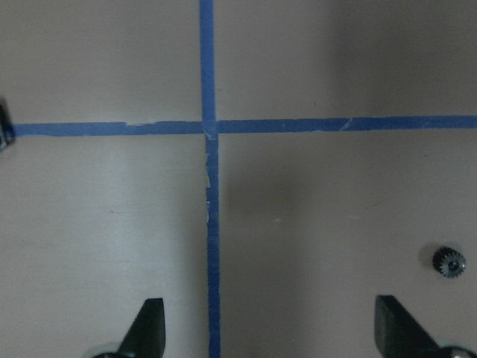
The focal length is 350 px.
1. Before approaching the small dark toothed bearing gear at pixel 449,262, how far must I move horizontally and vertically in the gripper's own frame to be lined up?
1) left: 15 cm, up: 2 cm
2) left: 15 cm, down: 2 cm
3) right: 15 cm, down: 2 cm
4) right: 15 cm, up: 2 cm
3
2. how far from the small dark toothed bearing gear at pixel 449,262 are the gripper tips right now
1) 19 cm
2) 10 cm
1
